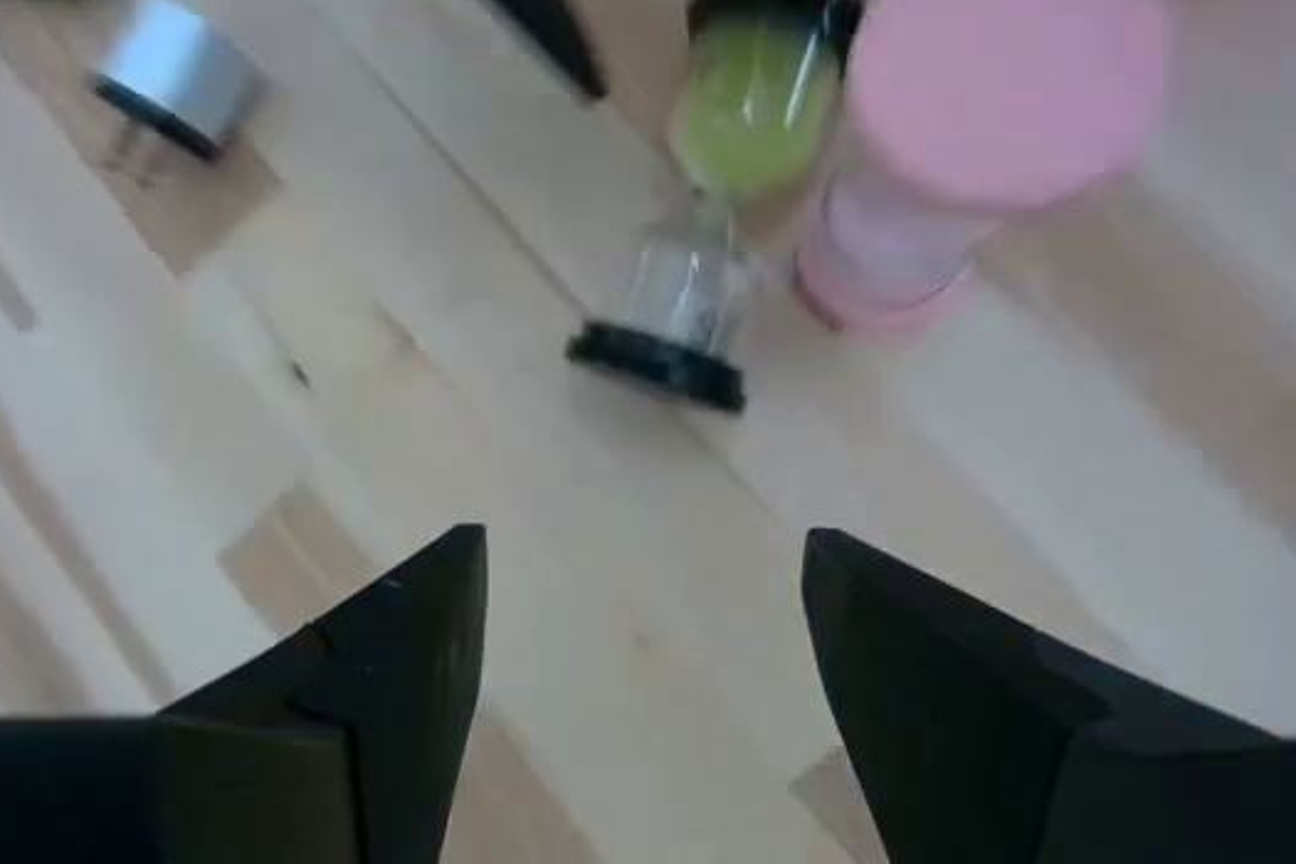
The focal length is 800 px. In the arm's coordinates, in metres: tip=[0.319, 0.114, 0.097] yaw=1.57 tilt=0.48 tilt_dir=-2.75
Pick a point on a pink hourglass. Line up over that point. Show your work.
Pink hourglass: pixel (1005, 87)
Going straight down, the gripper lands at: (692, 525)
Error right in the picture ≈ 0.051 m
Error up in the picture ≈ 0.068 m
Picture right, in the arm's axes = (cos(yaw), sin(yaw)) = (cos(1.57), sin(1.57)) = (0.001, 1.000)
Picture up, in the arm's axes = (-sin(yaw), cos(yaw)) = (-1.000, 0.001)
Move = error right × picture right + error up × picture up = 0.051 × (0.001, 1.000) + 0.068 × (-1.000, 0.001) = (-0.068, 0.051) m
New position = tip + move = (0.319, 0.114) + (-0.068, 0.051) = (0.251, 0.165) m
Distance to move = √((-0.068)² + 0.051²) = 0.085 m
Lined up to begin with (within 0.02 m)? 0.085 ≥ 0.02, so no
